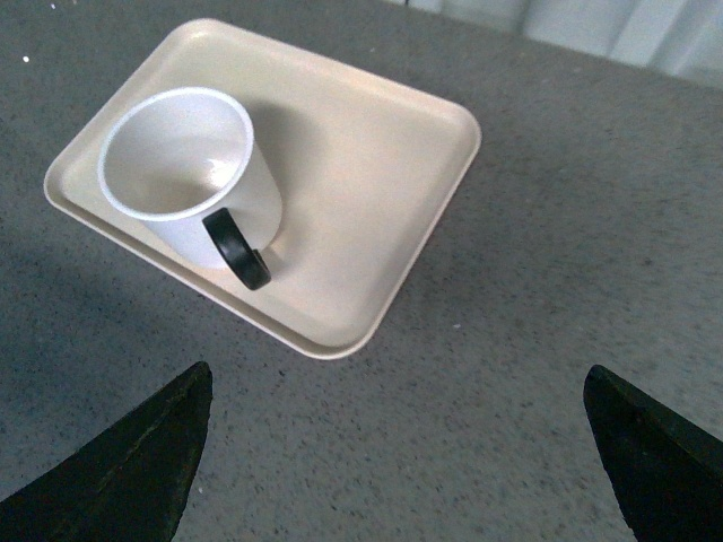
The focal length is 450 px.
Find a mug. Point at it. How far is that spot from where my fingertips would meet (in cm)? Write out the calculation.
Where the fingertips would meet: at (397, 377), depth ≈ 10.0 cm
Mug: at (182, 164), depth ≈ 32.7 cm
Ahead = object depth − fingertip depth = 32.7 − 10.0 = 22.7 cm
Right of the fingertips ≈ -13.9 cm
Down from the fingertips ≈ -10.4 cm
Total distance = √(ahead² + right² + down²) = √(22.7² + (-13.9)² + (-10.4)²) = 28.6 cm
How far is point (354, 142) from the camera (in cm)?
36.2
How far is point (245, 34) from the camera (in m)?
0.416
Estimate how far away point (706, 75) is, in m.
0.360
